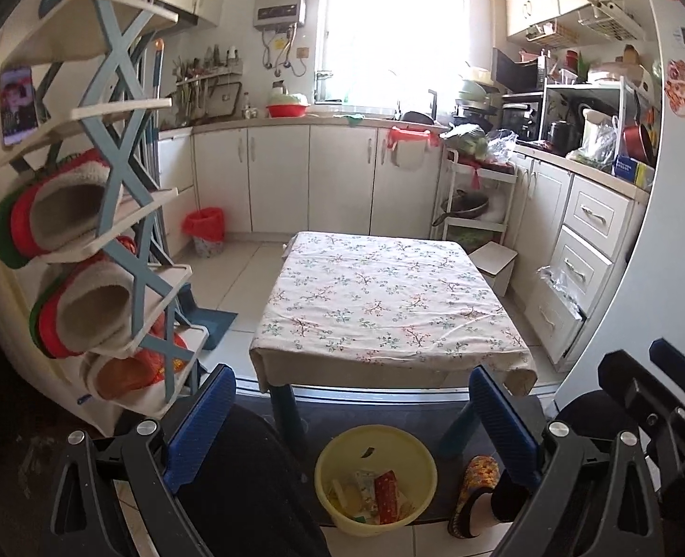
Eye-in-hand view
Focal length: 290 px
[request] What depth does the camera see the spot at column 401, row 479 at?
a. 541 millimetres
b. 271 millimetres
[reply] a
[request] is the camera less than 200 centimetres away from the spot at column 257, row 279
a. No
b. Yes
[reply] b
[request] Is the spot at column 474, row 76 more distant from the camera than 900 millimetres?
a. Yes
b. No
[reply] a
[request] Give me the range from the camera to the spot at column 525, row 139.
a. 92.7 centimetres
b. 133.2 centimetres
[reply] b
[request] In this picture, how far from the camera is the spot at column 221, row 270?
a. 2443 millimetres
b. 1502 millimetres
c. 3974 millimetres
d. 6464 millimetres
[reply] b
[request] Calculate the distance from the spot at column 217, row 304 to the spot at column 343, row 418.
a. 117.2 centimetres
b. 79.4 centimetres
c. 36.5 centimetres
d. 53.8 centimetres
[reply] b
